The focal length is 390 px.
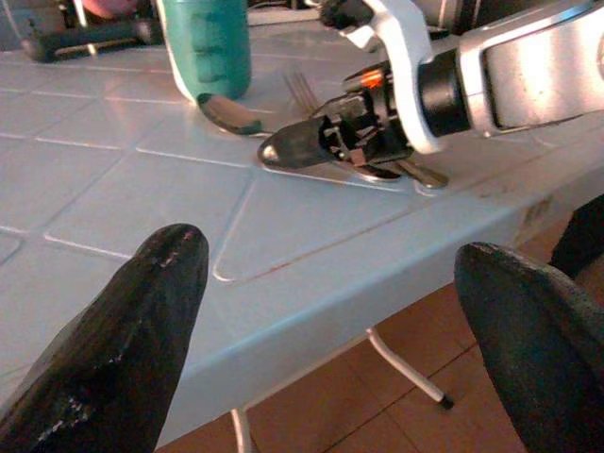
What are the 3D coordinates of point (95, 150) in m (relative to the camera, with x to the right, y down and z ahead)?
(-0.165, -0.061, 0.305)

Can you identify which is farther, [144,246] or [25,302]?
[25,302]

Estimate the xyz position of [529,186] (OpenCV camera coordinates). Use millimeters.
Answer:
(148, -26, 250)

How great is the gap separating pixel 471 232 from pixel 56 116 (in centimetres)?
38.8

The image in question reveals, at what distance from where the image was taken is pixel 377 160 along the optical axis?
0.764 ft

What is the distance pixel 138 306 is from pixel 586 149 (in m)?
0.347

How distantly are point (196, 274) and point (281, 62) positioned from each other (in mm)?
473

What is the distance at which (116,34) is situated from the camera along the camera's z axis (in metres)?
0.594

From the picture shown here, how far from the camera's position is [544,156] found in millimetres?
286

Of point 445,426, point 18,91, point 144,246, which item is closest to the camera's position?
point 144,246

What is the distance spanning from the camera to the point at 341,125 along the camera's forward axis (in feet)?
0.765

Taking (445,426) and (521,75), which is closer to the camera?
(521,75)

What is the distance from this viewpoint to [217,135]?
1.052ft

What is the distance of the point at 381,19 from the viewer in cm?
19.7

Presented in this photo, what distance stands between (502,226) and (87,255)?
9.23 inches

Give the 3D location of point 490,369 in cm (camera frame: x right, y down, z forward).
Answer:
(4.2, 3.2, 8.5)

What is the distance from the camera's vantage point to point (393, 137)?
8.60 inches

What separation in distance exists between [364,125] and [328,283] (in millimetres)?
99

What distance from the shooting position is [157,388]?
7.1cm

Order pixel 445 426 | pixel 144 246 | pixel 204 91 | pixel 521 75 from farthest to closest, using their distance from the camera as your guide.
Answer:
pixel 445 426 > pixel 204 91 > pixel 521 75 > pixel 144 246

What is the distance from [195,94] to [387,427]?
80.1cm

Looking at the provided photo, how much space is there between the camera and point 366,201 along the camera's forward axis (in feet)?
0.770
